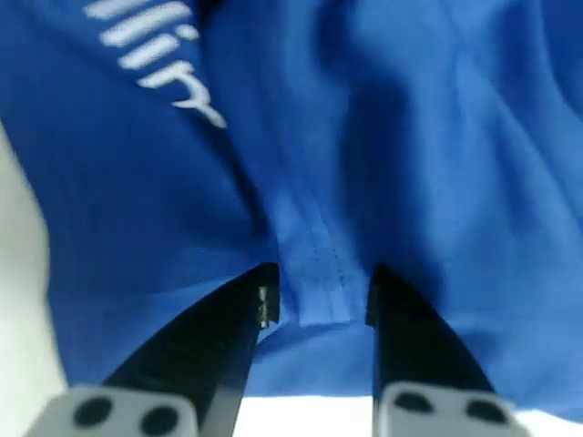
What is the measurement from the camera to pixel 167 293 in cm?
14.5

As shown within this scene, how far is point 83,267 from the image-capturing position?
0.467 ft

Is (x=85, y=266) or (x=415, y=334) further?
(x=85, y=266)

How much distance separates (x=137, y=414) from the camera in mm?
72

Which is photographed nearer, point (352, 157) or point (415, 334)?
point (415, 334)

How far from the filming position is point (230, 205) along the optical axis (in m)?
0.137

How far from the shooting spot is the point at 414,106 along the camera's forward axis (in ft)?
0.385

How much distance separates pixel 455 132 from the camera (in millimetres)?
124

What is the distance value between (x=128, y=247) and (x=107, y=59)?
60 millimetres

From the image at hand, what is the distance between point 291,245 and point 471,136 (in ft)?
0.218

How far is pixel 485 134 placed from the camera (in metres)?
0.127

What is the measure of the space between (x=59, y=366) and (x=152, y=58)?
120 millimetres

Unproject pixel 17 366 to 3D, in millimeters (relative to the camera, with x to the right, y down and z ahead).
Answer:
(-110, 57, 158)

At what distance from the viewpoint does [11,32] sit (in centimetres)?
11.7

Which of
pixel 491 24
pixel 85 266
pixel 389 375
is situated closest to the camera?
pixel 389 375

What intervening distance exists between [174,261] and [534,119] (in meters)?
0.123

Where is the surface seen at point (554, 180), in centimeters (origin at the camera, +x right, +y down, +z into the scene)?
(7.8, -1.2, 12.8)

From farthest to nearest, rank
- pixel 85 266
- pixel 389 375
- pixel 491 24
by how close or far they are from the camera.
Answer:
1. pixel 85 266
2. pixel 491 24
3. pixel 389 375

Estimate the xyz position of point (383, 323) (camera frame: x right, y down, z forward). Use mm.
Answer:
(21, 27, 105)

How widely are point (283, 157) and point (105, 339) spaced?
0.093 meters

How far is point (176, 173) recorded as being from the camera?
5.28 inches

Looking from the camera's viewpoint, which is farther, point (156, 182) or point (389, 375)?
point (156, 182)

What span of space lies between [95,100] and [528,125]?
5.19 inches
